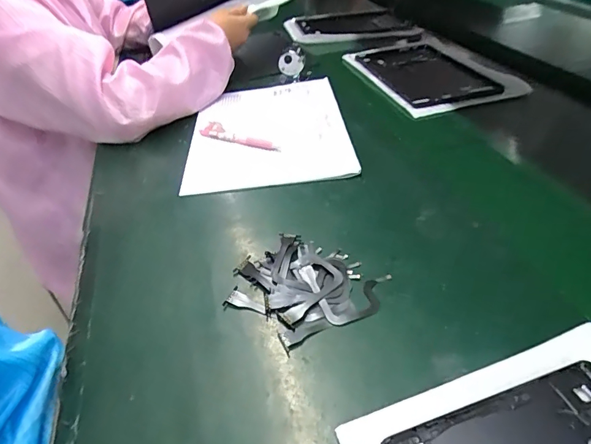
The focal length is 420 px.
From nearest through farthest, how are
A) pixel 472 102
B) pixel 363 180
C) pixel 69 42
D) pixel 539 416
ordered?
pixel 539 416 → pixel 363 180 → pixel 69 42 → pixel 472 102

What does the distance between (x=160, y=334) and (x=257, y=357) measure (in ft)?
0.264

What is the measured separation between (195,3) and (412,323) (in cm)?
89.0

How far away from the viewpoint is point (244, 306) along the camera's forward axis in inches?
13.64

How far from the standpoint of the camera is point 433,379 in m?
0.286

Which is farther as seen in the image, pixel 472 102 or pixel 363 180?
pixel 472 102

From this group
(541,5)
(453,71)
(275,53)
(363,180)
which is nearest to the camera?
(363,180)

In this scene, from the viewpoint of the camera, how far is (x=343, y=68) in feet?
2.806

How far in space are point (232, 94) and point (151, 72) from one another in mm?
158

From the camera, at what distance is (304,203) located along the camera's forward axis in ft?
1.552

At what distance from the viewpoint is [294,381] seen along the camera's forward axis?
0.957 feet

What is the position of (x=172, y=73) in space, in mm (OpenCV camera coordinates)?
(-183, -220, 627)

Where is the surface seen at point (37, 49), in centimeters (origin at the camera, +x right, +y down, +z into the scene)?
(-34.1, -22.7, 55.7)

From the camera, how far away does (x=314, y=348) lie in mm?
311

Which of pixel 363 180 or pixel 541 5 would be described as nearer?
pixel 363 180

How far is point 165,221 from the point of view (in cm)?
45.1

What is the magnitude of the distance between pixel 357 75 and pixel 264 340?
25.49 inches

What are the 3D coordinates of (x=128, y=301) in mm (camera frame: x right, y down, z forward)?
(-142, 68, 360)

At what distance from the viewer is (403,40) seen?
37.96 inches

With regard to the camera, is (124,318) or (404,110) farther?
(404,110)

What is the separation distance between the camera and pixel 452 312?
13.18 inches

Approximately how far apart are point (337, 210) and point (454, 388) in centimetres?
23.2

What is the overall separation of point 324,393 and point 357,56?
0.773m
